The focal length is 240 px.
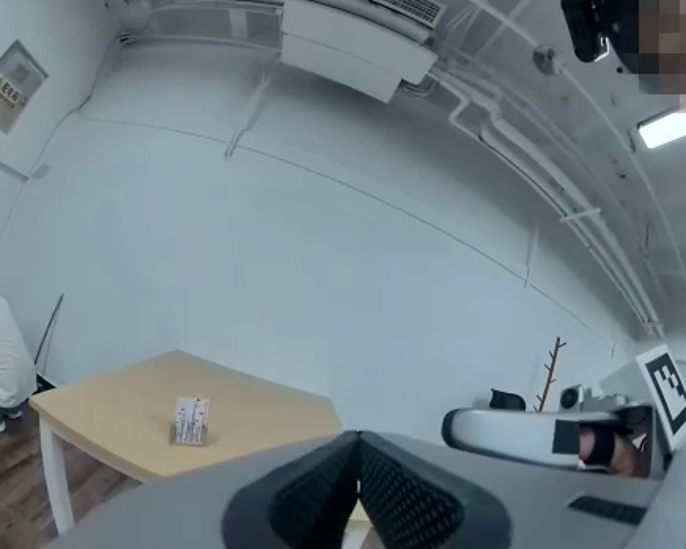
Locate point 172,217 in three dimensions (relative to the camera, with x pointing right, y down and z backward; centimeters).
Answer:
(-105.5, -38.3, -132.4)

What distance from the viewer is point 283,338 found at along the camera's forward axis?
1342mm

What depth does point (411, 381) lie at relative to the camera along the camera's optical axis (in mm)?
1447

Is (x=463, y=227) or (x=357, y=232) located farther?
(x=463, y=227)

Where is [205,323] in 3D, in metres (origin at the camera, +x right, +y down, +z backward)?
(-0.812, 0.265, -1.272)

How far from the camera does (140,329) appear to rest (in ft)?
3.892

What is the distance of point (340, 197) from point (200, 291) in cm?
103.9

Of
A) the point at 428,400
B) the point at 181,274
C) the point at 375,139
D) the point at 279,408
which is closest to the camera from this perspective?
the point at 279,408

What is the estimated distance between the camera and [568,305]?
186.9 centimetres

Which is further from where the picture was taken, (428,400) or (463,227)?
(463,227)

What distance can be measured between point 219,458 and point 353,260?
48.50 inches

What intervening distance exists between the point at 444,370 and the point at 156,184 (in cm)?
233.0

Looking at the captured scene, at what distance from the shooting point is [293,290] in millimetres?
1398

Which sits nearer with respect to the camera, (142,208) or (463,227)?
(142,208)

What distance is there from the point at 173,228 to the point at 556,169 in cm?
254.2

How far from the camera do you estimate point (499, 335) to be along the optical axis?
1636 mm

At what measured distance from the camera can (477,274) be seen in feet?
5.466

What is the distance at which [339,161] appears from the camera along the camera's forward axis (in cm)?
159.1

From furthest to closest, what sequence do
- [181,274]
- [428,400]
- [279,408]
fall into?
1. [428,400]
2. [181,274]
3. [279,408]

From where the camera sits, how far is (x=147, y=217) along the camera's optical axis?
129.3 centimetres

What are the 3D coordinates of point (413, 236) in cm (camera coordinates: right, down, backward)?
(47.5, -26.6, -159.9)

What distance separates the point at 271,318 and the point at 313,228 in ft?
1.976

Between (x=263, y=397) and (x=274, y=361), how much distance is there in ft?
1.052
